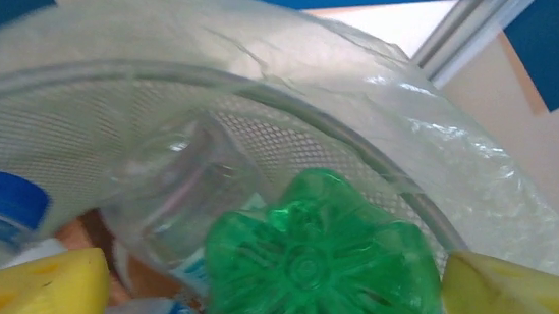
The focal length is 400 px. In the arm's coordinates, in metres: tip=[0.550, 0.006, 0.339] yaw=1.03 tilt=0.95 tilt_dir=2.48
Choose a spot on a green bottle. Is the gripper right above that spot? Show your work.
Green bottle: at (317, 273)
Spot straight below the gripper: (268, 275)
Offset right in the image ≈ 0.013 m
Offset up in the image ≈ 0.001 m
Image right, in the arm's axes = (cos(yaw), sin(yaw)) = (cos(1.03), sin(1.03)) = (0.515, 0.857)
Image up, in the arm's axes = (-sin(yaw), cos(yaw)) = (-0.857, 0.515)
Move = offset right × image right + offset up × image up = 0.013 × (0.515, 0.857) + 0.001 × (-0.857, 0.515) = (0.006, 0.012) m
Target = tip + move = (0.550, 0.006) + (0.006, 0.012) = (0.556, 0.018) m
Distance to move = √(0.006² + 0.012²) = 0.013 m
Lined up (within 0.02 m)? 0.013 < 0.02, so yes
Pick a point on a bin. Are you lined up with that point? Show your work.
Bin: at (252, 69)
Spot straight below the gripper: (268, 275)
Offset right in the image ≈ -0.004 m
Offset up in the image ≈ 0.070 m
Image right, in the arm's axes = (cos(yaw), sin(yaw)) = (cos(1.03), sin(1.03)) = (0.515, 0.857)
Image up, in the arm's axes = (-sin(yaw), cos(yaw)) = (-0.857, 0.515)
Move = offset right × image right + offset up × image up = -0.004 × (0.515, 0.857) + 0.070 × (-0.857, 0.515) = (-0.062, 0.033) m
Target = tip + move = (0.550, 0.006) + (-0.062, 0.033) = (0.488, 0.039) m
Distance to move = √((-0.062)² + 0.033²) = 0.070 m
Lined up (within 0.02 m)? 0.070 ≥ 0.02, so no
